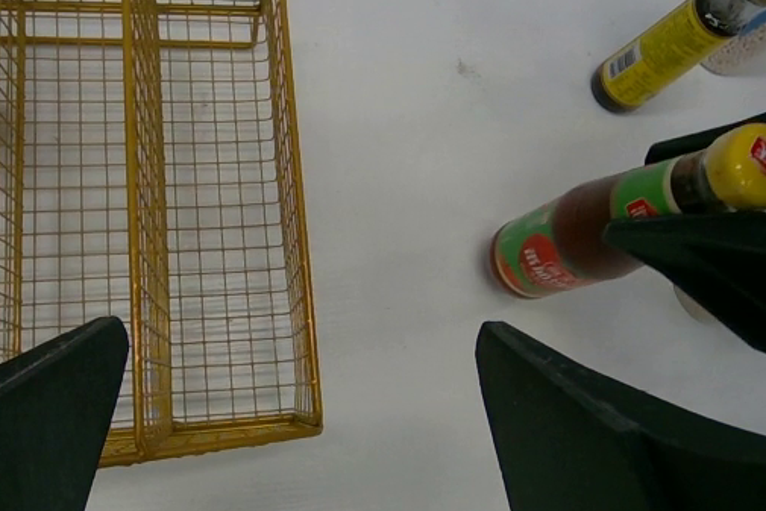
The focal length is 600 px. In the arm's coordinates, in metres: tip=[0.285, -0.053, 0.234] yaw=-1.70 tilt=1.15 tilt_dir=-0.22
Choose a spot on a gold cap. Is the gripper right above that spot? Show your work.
Gold cap: at (756, 163)
Where the gripper would land: (241, 383)
Gap right in the image ≈ 0.166 m
Gap up in the image ≈ 0.067 m
Image right, in the arm's axes = (cos(yaw), sin(yaw)) = (cos(-1.70), sin(-1.70)) = (-0.129, -0.992)
Image up, in the arm's axes = (-sin(yaw), cos(yaw)) = (0.992, -0.129)
Move = gap right × image right + gap up × image up = 0.166 × (-0.129, -0.992) + 0.067 × (0.992, -0.129) = (0.045, -0.173) m
Goal = tip + move = (0.285, -0.053) + (0.045, -0.173) = (0.330, -0.226) m
Distance to move = √(0.045² + (-0.173)²) = 0.179 m
Lined up (within 0.02 m)? 0.179 ≥ 0.02, so no
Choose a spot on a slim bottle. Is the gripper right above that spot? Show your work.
Slim bottle: at (712, 18)
Where the gripper would land: (241, 383)
Gap right in the image ≈ 0.265 m
Gap up in the image ≈ 0.213 m
Image right, in the arm's axes = (cos(yaw), sin(yaw)) = (cos(-1.70), sin(-1.70)) = (-0.129, -0.992)
Image up, in the arm's axes = (-sin(yaw), cos(yaw)) = (0.992, -0.129)
Move = gap right × image right + gap up × image up = 0.265 × (-0.129, -0.992) + 0.213 × (0.992, -0.129) = (0.177, -0.290) m
Goal = tip + move = (0.285, -0.053) + (0.177, -0.290) = (0.462, -0.343) m
Distance to move = √(0.177² + (-0.290)²) = 0.340 m
Lined up (within 0.02 m)? 0.340 ≥ 0.02, so no
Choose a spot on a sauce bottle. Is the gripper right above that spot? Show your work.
Sauce bottle: at (549, 250)
Where the gripper would land: (241, 383)
Gap right in the image ≈ 0.159 m
Gap up in the image ≈ 0.068 m
Image right, in the arm's axes = (cos(yaw), sin(yaw)) = (cos(-1.70), sin(-1.70)) = (-0.129, -0.992)
Image up, in the arm's axes = (-sin(yaw), cos(yaw)) = (0.992, -0.129)
Move = gap right × image right + gap up × image up = 0.159 × (-0.129, -0.992) + 0.068 × (0.992, -0.129) = (0.047, -0.167) m
Goal = tip + move = (0.285, -0.053) + (0.047, -0.167) = (0.332, -0.220) m
Distance to move = √(0.047² + (-0.167)²) = 0.173 m
Lined up (within 0.02 m)? 0.173 ≥ 0.02, so no
